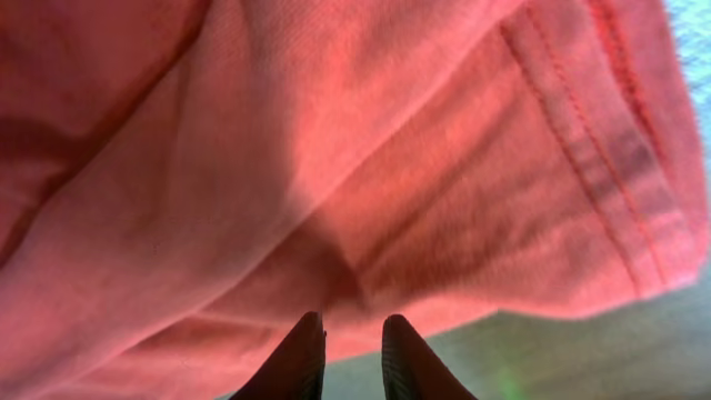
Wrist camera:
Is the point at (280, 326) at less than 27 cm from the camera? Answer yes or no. yes
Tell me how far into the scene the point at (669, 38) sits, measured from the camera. about 7.8 cm
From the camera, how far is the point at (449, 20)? about 7.6 cm
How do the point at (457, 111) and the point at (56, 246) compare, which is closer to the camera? the point at (457, 111)
